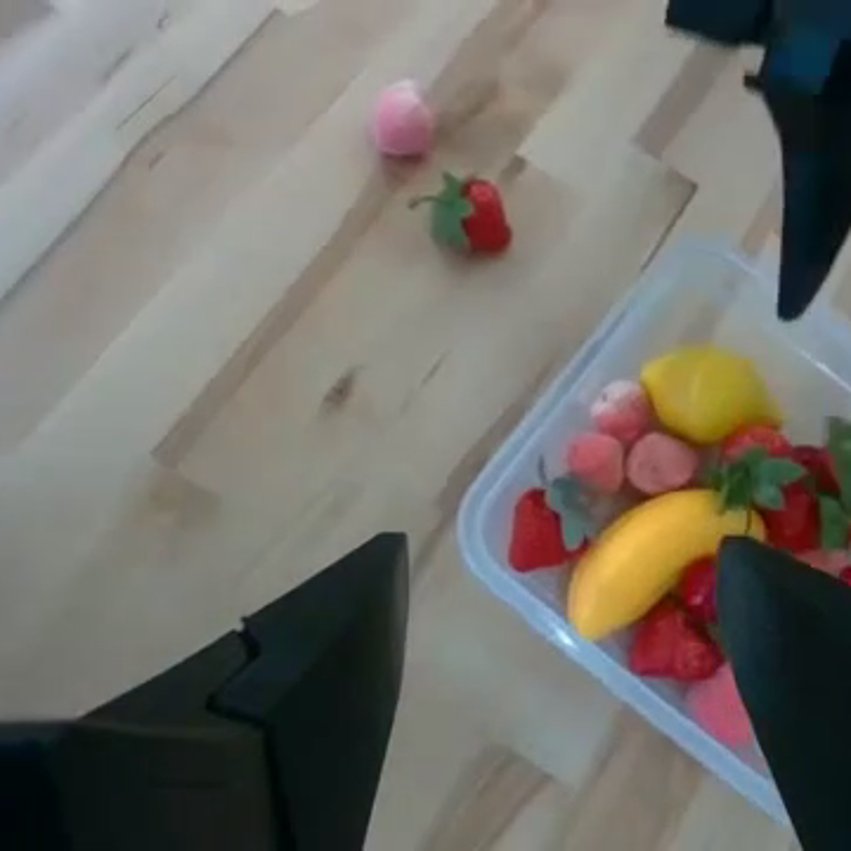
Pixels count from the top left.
Operator: So, is the lemon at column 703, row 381 within 4 cm of the straight line the gripper's pointing along? (yes/no)
Robot: no
Operator: With the red strawberry at column 674, row 653 as the fixed target, is the pink berry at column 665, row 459 moved down or up in the image?
Robot: down
Operator: Along the image's horizontal axis, which side of the pink berry do the jaws fall on?
Robot: left
Operator: camera fixed. does the red strawberry at column 674, row 653 move left or right to get centred horizontally?
Robot: left
Operator: Holding the gripper in place, would the curved yellow banana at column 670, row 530 need a rightward shift to come in line with it? (yes/no)
Robot: no
